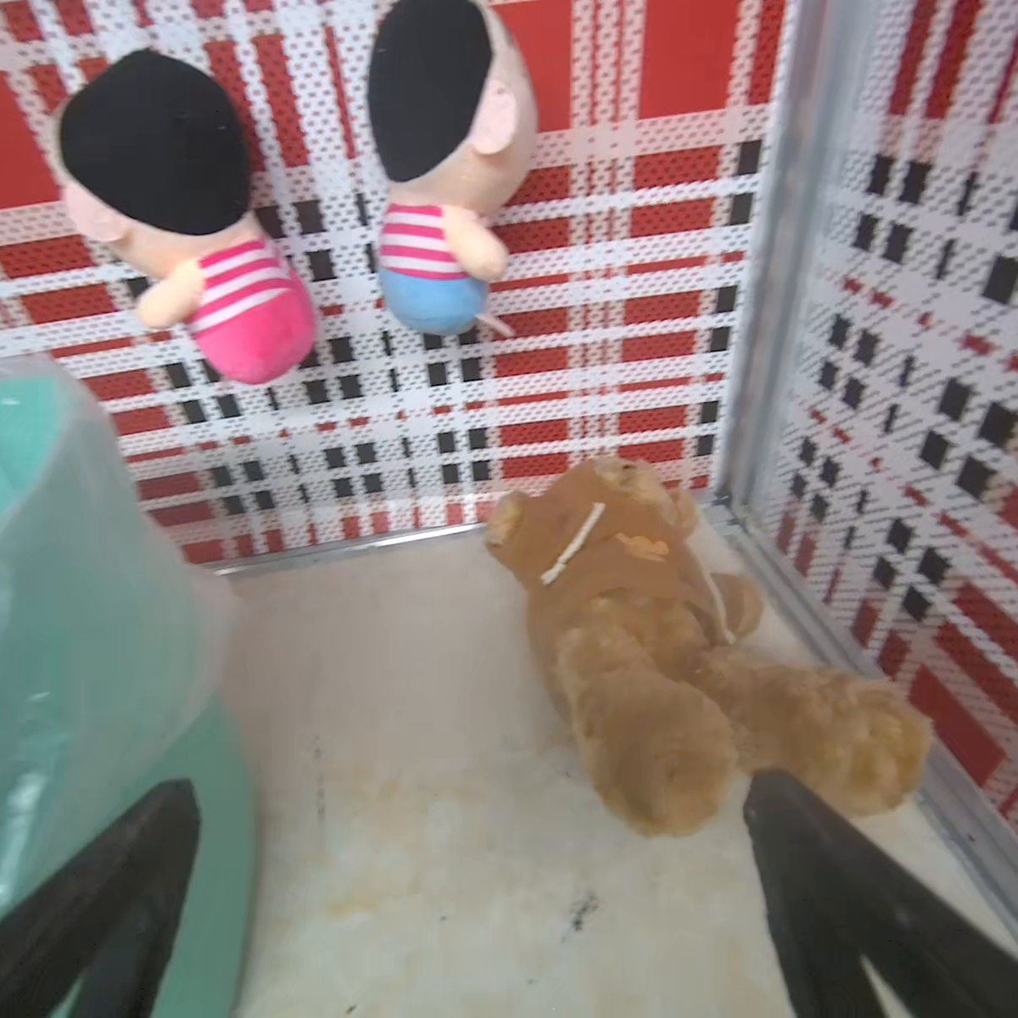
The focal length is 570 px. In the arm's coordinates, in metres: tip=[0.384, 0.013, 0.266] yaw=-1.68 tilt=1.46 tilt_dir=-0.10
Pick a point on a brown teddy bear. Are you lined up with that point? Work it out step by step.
Brown teddy bear: pixel (662, 634)
Spot straight below the gripper: below the picture
Gap right in the picture ≈ 0.098 m
Gap up in the picture ≈ 0.191 m
Picture right, in the arm's axes = (cos(yaw), sin(yaw)) = (cos(-1.68), sin(-1.68)) = (-0.109, -0.994)
Picture up, in the arm's axes = (-sin(yaw), cos(yaw)) = (0.994, -0.109)
Move = gap right · picture right + gap up · picture up = 0.098 · (-0.109, -0.994) + 0.191 · (0.994, -0.109) = (0.179, -0.118) m
Goal = tip + move = (0.384, 0.013) + (0.179, -0.118) = (0.563, -0.105) m
Length of the move = √(0.179² + (-0.118)²) = 0.214 m
Lined up (within 0.02 m)? 0.214 ≥ 0.02, so no
